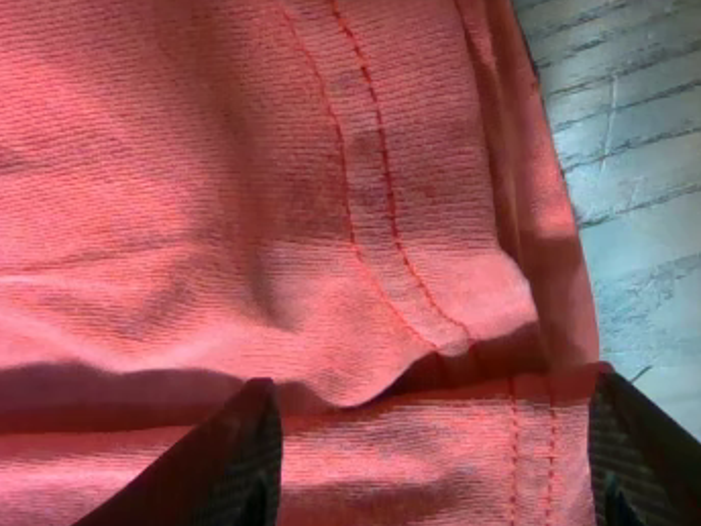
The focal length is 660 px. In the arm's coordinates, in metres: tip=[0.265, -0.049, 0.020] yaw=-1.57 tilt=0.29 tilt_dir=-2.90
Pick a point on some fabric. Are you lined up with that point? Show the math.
Fabric: pixel (172, 168)
Spot straight below the gripper: (422, 330)
Offset right in the image ≈ -0.034 m
Offset up in the image ≈ 0.032 m
Image right, in the arm's axes = (cos(yaw), sin(yaw)) = (cos(-1.57), sin(-1.57)) = (0.001, -1.000)
Image up, in the arm's axes = (-sin(yaw), cos(yaw)) = (1.000, 0.001)
Move = offset right * image right + offset up * image up = -0.034 * (0.001, -1.000) + 0.032 * (1.000, 0.001) = (0.032, 0.034) m
New position = tip + move = (0.265, -0.049) + (0.032, 0.034) = (0.297, -0.015) m
Length of the move = sqrt(0.032^2 + 0.034^2) = 0.047 m
Lined up (within 0.02 m)? 0.047 >= 0.02, so no
